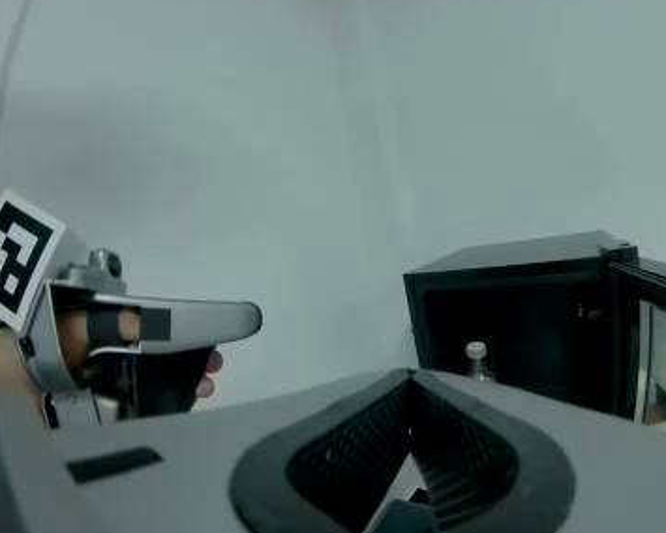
Could you estimate how far the spot at column 507, row 286 is from the camera in centimeters? No need to be exact. Just the number.

37

please estimate depth for the spot at column 477, row 252
Report lengths in centimeters. No need to be exact. Just the number.

60

So how far away from us is the spot at column 276, row 53 in this picture in centimeters? No need to be exact. Just the number.

75

Let me know the depth of the spot at column 312, row 124. Report lengths in centimeters. No need to be exact. Just the number.

83

Would the spot at column 383, row 66 be more than 200 centimetres from the camera in this shot? True or false?

false

What's the distance to the spot at column 276, row 256 from the camera position in centimeters? No need to be exact. Just the number.

75

Camera distance of the spot at column 209, row 233 in centimeters? No need to be exact. Just the number.

64

